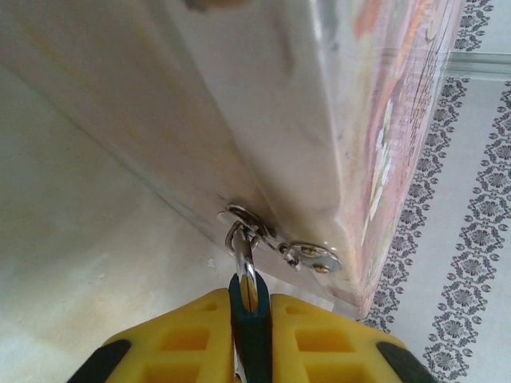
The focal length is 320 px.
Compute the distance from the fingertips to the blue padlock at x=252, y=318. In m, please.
0.015
